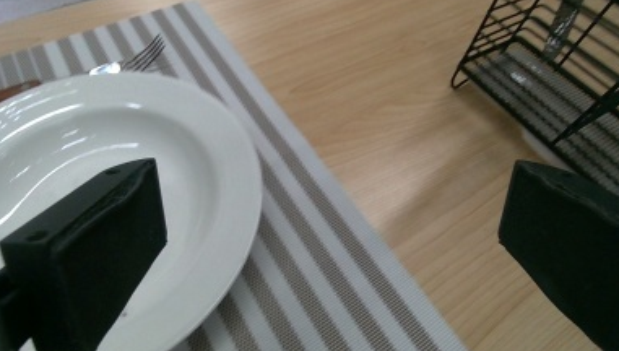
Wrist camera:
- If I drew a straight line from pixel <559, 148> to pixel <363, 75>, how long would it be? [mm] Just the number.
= 171
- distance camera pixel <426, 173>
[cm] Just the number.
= 27.8
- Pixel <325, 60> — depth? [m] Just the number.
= 0.339
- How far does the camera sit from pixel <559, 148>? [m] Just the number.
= 0.267
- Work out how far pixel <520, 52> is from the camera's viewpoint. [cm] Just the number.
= 32.7
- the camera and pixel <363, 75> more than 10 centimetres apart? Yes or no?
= yes
